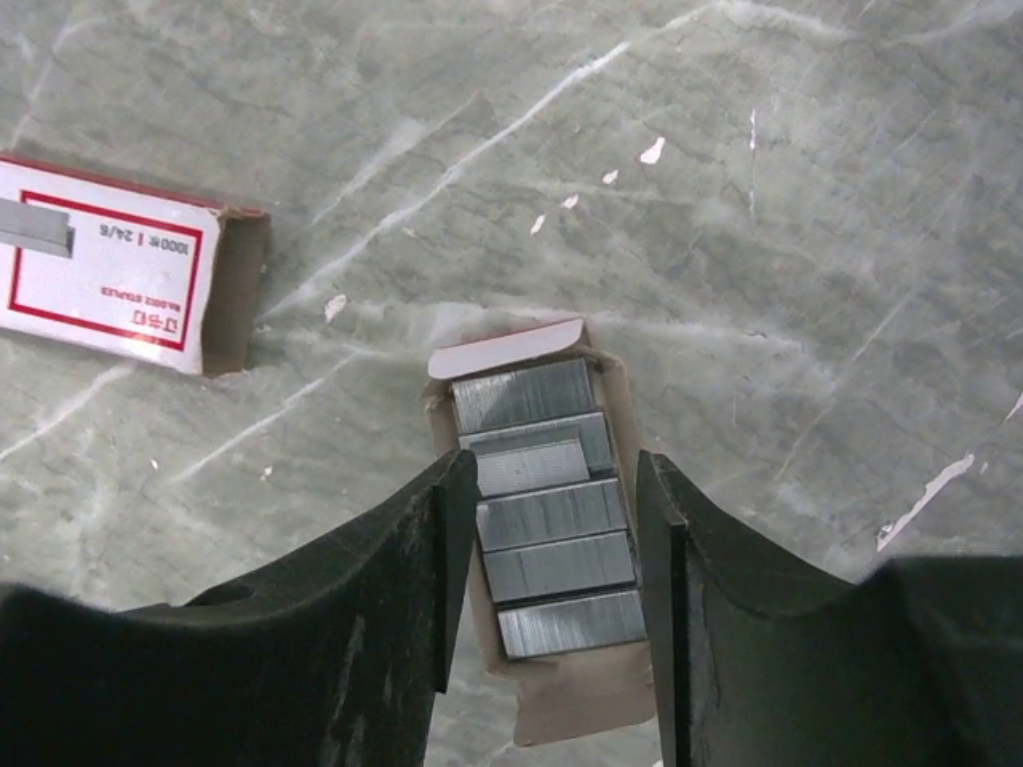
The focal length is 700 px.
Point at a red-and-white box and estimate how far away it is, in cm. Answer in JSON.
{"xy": [119, 275], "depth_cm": 15.1}
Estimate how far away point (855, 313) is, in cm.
15.7
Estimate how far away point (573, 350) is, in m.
0.16
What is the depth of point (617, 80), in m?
0.15
